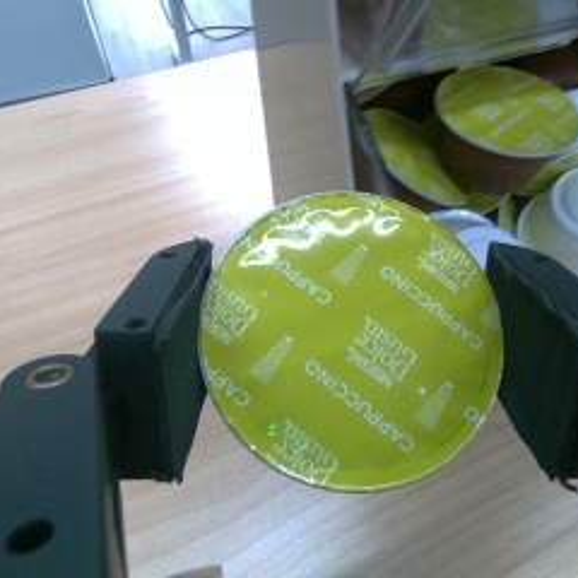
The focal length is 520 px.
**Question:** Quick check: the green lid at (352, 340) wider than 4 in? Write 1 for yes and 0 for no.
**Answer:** 0

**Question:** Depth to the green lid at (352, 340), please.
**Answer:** about 3.2 in

